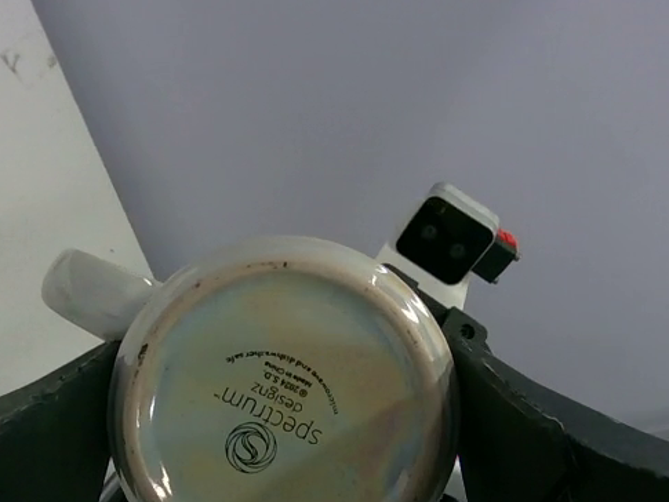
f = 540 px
Need depth of the spot at pixel (294,51) from the camera. (in cm) 70.2 cm
What's the distance to the spot at pixel (642,326) from the camera position, in cm? 72.6 cm
Which is nearer in depth, the spot at pixel (408,270) or the spot at pixel (418,188)? the spot at pixel (408,270)
